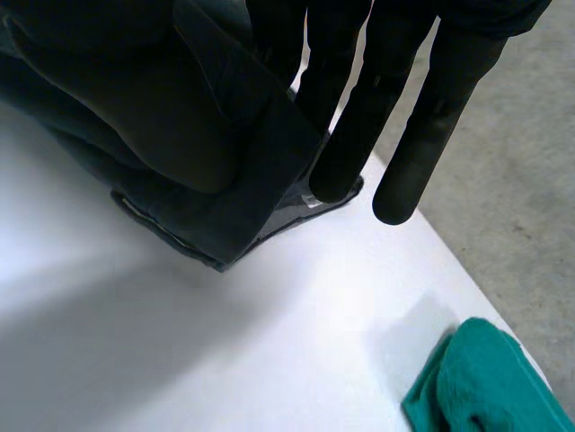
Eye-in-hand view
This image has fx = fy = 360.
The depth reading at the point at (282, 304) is 26.6 centimeters.
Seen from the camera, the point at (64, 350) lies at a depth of 15.9 centimeters.
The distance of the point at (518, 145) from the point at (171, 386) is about 58.0 centimeters.
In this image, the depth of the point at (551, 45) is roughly 49.2 centimeters.
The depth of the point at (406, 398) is 29.1 centimeters.
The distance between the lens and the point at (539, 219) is 54.1 centimeters.
